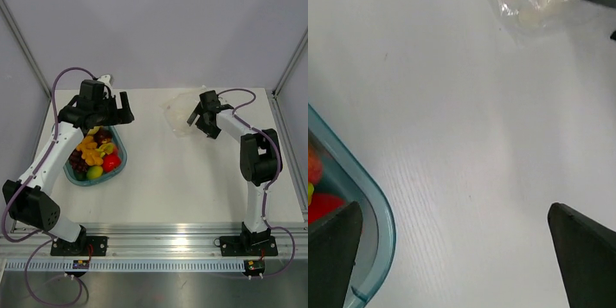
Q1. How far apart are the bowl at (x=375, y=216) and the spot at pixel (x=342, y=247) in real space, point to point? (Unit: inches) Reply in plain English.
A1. I'd say 6.9 inches.

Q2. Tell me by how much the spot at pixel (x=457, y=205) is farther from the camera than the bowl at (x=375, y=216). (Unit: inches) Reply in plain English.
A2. That's about 4.4 inches.

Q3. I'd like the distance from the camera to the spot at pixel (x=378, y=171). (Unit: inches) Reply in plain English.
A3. Somewhere near 14.6 inches.

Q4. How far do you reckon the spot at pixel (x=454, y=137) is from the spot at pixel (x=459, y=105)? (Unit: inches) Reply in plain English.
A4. About 1.5 inches apart.

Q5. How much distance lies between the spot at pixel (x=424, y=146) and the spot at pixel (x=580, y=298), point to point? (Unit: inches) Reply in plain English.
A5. 11.6 inches

